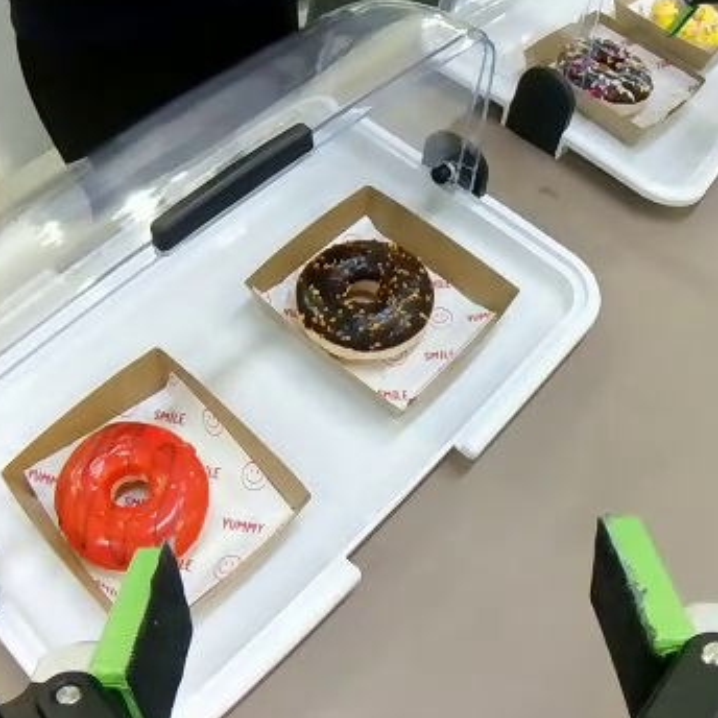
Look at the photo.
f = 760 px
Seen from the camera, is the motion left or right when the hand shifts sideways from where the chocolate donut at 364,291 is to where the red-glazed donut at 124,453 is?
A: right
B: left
B

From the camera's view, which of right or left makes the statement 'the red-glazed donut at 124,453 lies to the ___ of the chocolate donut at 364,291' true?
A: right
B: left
B

